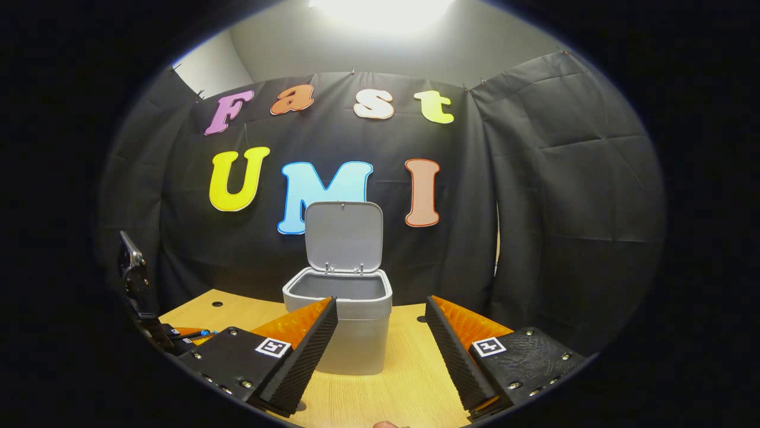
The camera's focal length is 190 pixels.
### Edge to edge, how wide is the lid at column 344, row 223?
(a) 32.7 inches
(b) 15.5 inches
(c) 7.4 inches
c

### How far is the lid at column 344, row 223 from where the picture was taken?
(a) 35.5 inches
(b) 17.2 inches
b

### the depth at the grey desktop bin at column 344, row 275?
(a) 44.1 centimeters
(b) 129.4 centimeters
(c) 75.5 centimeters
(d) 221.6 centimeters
a

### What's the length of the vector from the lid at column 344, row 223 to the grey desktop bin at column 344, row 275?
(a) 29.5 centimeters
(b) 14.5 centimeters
b

